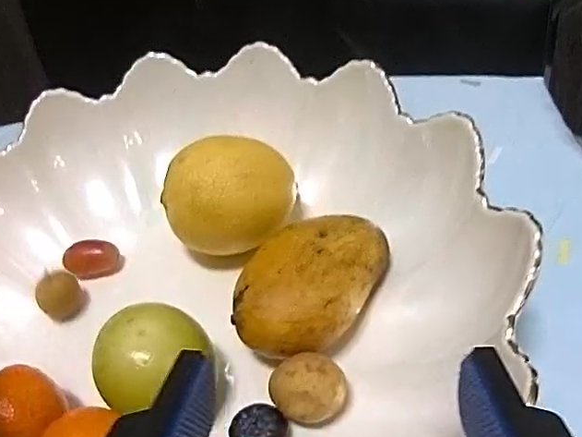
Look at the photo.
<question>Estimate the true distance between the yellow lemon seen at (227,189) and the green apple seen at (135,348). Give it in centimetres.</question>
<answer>Best guess: 7.9 centimetres.</answer>
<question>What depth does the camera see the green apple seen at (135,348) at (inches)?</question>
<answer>Its depth is about 7.3 inches.</answer>
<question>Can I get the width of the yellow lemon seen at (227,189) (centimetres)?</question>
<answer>Best guess: 5.9 centimetres.</answer>
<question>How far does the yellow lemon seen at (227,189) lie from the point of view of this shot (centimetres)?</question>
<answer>23.5 centimetres.</answer>
